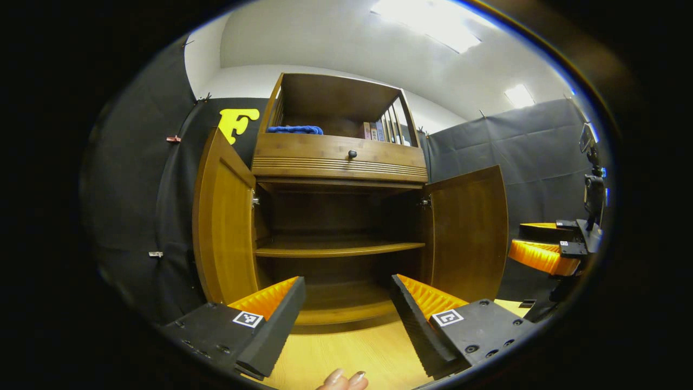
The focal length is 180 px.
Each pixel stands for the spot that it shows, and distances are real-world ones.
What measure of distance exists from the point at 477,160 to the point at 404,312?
1438mm

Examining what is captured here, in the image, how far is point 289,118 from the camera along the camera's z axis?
89.3cm

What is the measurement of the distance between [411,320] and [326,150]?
0.495 meters

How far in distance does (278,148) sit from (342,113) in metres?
0.632

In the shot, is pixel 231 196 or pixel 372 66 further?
pixel 372 66

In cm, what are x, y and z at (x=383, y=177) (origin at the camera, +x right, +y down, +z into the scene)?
(11.7, -6.8, 52.2)

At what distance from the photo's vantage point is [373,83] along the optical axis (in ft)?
2.183

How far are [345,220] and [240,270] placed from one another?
59.7cm

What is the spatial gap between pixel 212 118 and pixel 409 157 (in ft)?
3.816

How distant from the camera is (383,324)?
1.372 feet

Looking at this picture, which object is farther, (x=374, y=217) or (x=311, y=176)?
(x=374, y=217)

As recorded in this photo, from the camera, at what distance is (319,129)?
1.826 ft

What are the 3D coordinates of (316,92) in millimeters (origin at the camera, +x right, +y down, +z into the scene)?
(-145, -603, 723)

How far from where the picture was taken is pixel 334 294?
666 mm

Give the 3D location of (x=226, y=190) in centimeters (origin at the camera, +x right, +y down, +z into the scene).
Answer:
(-22.1, -1.5, 26.6)

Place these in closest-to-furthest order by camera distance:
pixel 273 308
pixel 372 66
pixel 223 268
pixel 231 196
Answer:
pixel 273 308, pixel 223 268, pixel 231 196, pixel 372 66

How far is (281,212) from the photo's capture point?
0.774 metres

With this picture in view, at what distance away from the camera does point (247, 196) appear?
1.276 ft

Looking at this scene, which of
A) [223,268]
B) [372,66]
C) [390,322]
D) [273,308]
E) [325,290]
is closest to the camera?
[273,308]

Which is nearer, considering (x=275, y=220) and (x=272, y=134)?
(x=272, y=134)

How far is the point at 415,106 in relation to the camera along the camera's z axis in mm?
1930

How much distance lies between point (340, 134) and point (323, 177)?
22.74 inches

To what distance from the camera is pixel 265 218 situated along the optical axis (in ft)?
1.928
